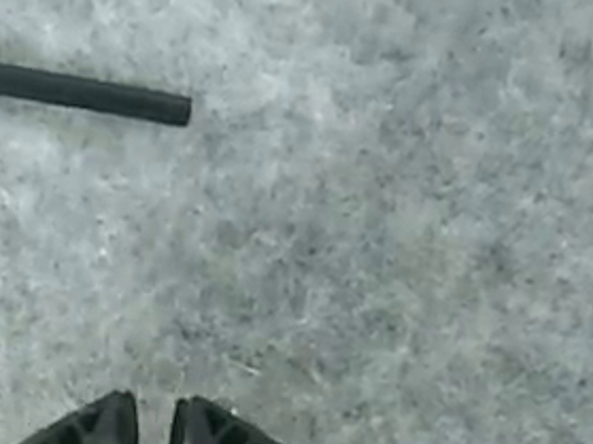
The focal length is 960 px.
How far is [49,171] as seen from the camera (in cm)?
14.1

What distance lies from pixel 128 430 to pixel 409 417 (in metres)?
0.049

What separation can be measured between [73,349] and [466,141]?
68mm

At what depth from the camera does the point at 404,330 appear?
0.493 feet

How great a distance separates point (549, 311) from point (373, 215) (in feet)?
0.102

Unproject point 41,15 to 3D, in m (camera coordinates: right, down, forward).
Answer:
(-0.038, -0.031, 0.142)

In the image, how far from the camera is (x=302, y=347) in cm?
14.7

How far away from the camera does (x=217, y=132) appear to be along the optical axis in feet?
0.481

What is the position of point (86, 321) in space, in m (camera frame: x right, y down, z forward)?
(-0.031, 0.015, 0.141)

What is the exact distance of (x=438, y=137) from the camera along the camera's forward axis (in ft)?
0.501

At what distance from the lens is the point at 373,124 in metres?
0.151

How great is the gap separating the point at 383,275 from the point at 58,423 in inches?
2.25

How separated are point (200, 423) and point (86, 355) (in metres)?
0.029

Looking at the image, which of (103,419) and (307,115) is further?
(307,115)

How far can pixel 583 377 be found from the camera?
6.10 inches

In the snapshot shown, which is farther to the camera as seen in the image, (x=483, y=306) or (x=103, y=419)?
(x=483, y=306)

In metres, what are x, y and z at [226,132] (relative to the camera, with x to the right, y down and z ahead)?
(-0.011, -0.014, 0.147)

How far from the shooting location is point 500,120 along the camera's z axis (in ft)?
0.508

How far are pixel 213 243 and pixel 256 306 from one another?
12 millimetres

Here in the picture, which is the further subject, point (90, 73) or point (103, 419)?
point (90, 73)

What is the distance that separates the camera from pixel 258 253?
0.147 meters
